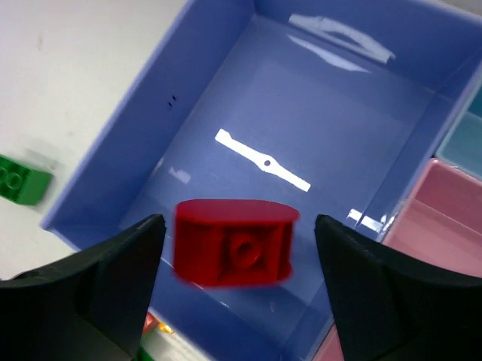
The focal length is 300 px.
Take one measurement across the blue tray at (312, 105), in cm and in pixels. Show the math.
Actual size ~ 16.4 cm
Opposite edges: (148, 61), (390, 217)
Apparent size = sqrt((390 - 148)**2 + (217 - 61)**2) = 288 px
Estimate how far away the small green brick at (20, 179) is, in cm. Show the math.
Actual size ~ 3.1 cm
Opposite edges: (13, 201), (26, 166)
Apparent size = sqrt((26 - 13)**2 + (201 - 166)**2) = 37 px
Depth = focal length * actual size / apparent size = 300 * 3.1 / 37 = 25.1 cm
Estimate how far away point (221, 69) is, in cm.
25.0
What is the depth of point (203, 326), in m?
0.17
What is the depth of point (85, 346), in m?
0.08
